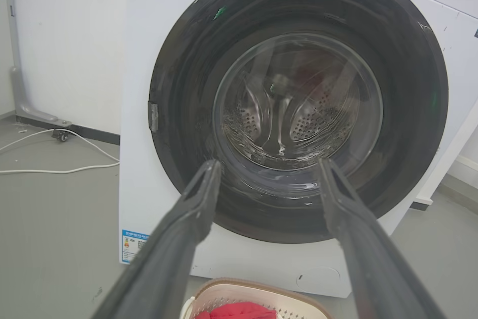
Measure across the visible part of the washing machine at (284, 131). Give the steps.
Real span ≈ 60.8 cm
Edge pixels: (122, 124), (451, 139)
Span in pixels = √((451 - 122)² + (139 - 124)²) = 329 px
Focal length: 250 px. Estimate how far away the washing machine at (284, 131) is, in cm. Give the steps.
Depth = focal length · real span / span in pixels = 250 · 60.8 / 329 = 46.2 cm
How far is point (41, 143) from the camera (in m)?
0.958
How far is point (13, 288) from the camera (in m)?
0.506
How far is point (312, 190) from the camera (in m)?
0.521
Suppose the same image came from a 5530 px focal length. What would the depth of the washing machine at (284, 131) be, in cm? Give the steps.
Depth = focal length · real span / span in pixels = 5530 · 60.8 / 329 = 1022.0 cm
